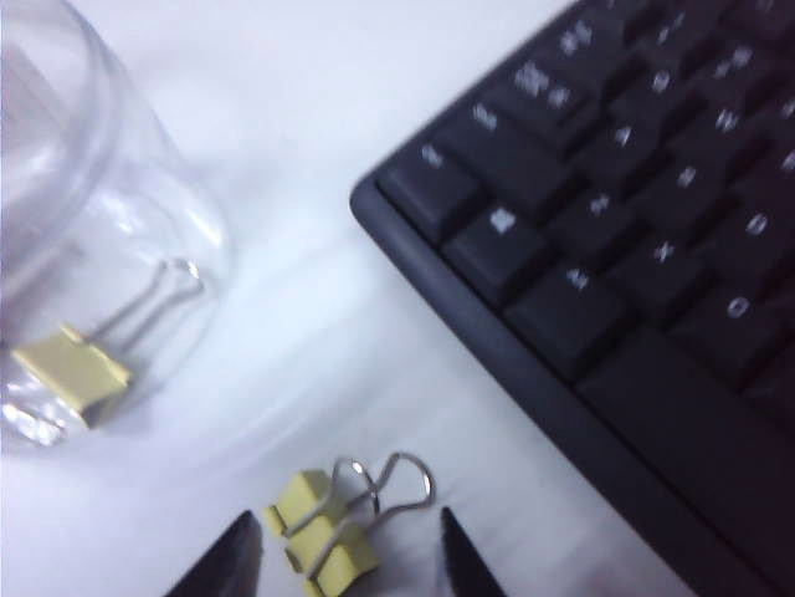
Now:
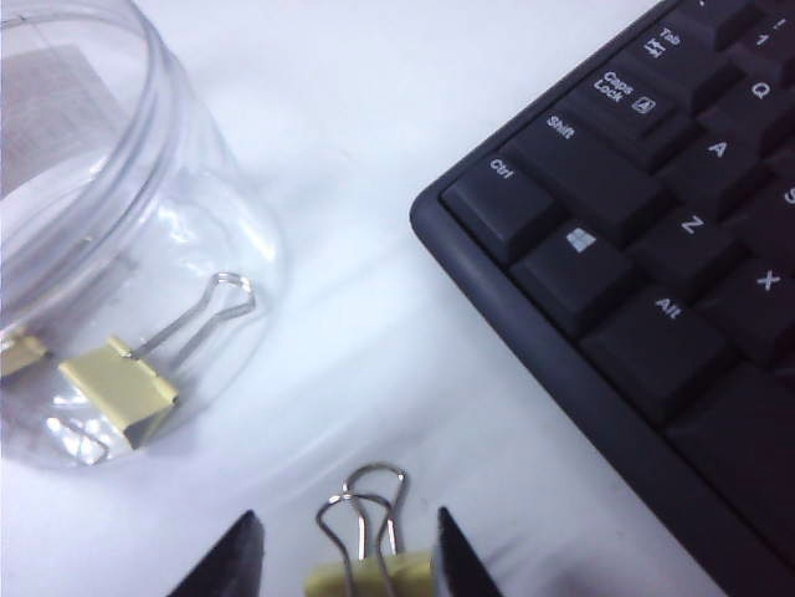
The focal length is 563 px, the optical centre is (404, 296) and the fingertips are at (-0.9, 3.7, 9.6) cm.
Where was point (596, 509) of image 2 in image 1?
[520, 459]
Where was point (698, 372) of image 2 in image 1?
[604, 333]
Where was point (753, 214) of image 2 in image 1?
[653, 193]
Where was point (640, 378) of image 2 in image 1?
[554, 341]
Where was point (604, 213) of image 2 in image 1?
[523, 194]
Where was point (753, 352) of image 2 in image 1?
[650, 313]
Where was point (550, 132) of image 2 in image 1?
[476, 122]
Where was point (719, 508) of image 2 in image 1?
[621, 449]
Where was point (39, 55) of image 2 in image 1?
out of view
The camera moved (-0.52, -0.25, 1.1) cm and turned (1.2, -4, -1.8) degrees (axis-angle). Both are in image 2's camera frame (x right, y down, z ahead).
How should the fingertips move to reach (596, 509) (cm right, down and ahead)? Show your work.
Match in image 1: (520, 459)
Lens distortion: small
Corrected for the turn = (520, 459) rotated by (-1.2, 4, 1.8) degrees = (557, 479)
Shift in x = 557 - 596 = -39 px
Pixels from centre = 557 - 404 = 153 px
Depth = (focal length × move right - pixels from centre × move ahead) / shift = (563 × (-0.52) - 153 × 1.1) / (-39) = (-292.76 - 168.3) / (-39) = -461.06 / (-39) = 11.8 cm
Right of the camera = (x - centre x) × depth / focal length = (596 - 404) × 11.8 / 563 = 4.0 cm
Down from the camera = (y - centre y) × depth / focal length = (509 - 296) × 11.8 / 563 = 4.5 cm
From the fingertips = (right, down, depth) - fingertips = (4.0, 4.5, 11.8) - (-0.9, 3.7, 9.6) = (4.9, 0.8, 2.2) cm
Between the fingers? no
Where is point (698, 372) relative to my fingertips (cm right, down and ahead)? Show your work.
Match in image 1: (604, 333)
Lens distortion: small
Corrected for the turn = (604, 333) rotated by (-1.2, 4, 1.8) degrees = (648, 353)
Shift in x = 648 - 698 = -50 px
Pixels from centre = 648 - 404 = 244 px
Depth = (focal length × move right - pixels from centre × move ahead) / shift = (563 × (-0.52) - 244 × 1.1) / (-50) = (-292.76 - 268.4) / (-50) = -561.16 / (-50) = 11.2 cm
Right of the camera = (x - centre x) × depth / focal length = (698 - 404) × 11.2 / 563 = 5.8 cm
Down from the camera = (y - centre y) × depth / focal length = (372 - 296) × 11.2 / 563 = 1.5 cm
From the fingertips = (right, down, depth) - fingertips = (5.8, 1.5, 11.2) - (-0.9, 3.7, 9.6) = (6.7, -2.2, 1.6) cm
Between the fingers? no
